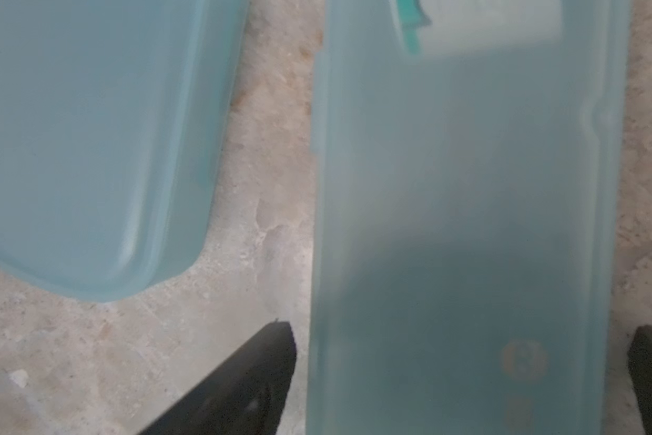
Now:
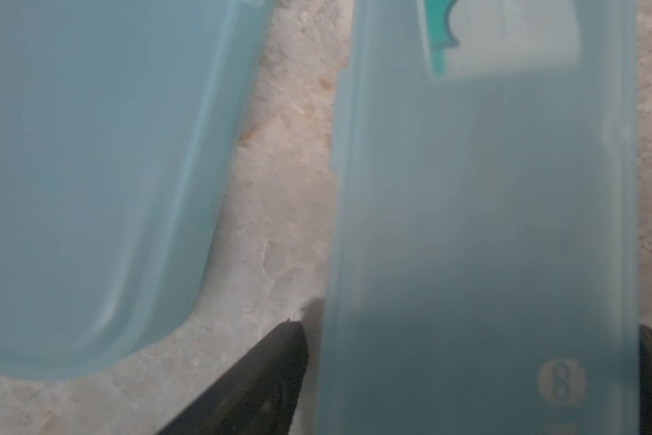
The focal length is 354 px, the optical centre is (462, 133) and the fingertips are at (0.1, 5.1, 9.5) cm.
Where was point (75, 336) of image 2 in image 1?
[104, 266]
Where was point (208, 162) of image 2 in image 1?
[198, 128]
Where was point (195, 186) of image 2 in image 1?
[191, 151]
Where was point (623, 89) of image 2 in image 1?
[608, 69]
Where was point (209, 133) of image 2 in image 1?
[199, 103]
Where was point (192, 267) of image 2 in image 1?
[196, 219]
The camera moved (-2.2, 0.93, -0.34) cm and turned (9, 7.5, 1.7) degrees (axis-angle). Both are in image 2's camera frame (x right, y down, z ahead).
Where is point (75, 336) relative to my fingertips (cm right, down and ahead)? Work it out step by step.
In image 1: (104, 266)
Lens distortion: small
Without the rotation = (104, 266) rotated by (-9, -7.5, -1.7) degrees = (-39, 379)
Disparity in x = -39 − 75 = -114 px
Pixels from centre = -39 − 462 = -501 px
Depth = (focal length × move right − pixels from centre × move ahead) ÷ disparity = (354 × (-2.2) − (-501) × (-0.34)) ÷ (-114) = (-778.8 − 170.34) ÷ (-114) = -949.14 ÷ (-114) = 8.3 cm
Right of the camera ≈ -9.1 cm
Down from the camera ≈ 4.4 cm
From the fingertips = (right, down, depth) − fingertips = (-9.1, 4.4, 8.3) − (0.1, 5.1, 9.5) = (-9.2, -0.7, -1.2) cm
Between the fingers? no
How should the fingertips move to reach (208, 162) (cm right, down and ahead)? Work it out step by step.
In image 1: (198, 128)
Lens distortion: small
Without the rotation = (198, 128) rotated by (-9, -7.5, -1.7) degrees = (114, 196)
Disparity in x = 114 − 208 = -94 px
Pixels from centre = 114 − 462 = -348 px
Depth = (focal length × move right − pixels from centre × move ahead) ÷ disparity = (354 × (-2.2) − (-348) × (-0.34)) ÷ (-94) = (-778.8 − 118.32) ÷ (-94) = -897.12 ÷ (-94) = 9.5 cm
Right of the camera = (x − centre x) × depth ÷ focal length = (208 − 462) × 9.5 ÷ 354 = -6.8 cm
Down from the camera = (y − centre y) × depth ÷ focal length = (162 − 133) × 9.5 ÷ 354 = 0.8 cm
From the fingertips = (right, down, depth) − fingertips = (-6.8, 0.8, 9.5) − (0.1, 5.1, 9.5) = (-6.9, -4.3, 0.0) cm
Between the fingers? no
